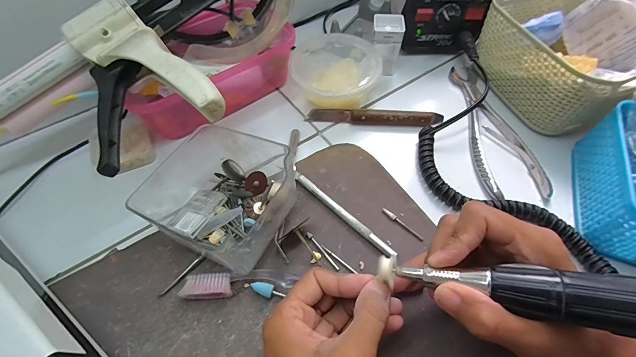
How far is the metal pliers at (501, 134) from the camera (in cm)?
34.5
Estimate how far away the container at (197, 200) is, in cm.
26.9
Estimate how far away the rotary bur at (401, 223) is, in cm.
28.2
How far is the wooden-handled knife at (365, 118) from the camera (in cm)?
34.9
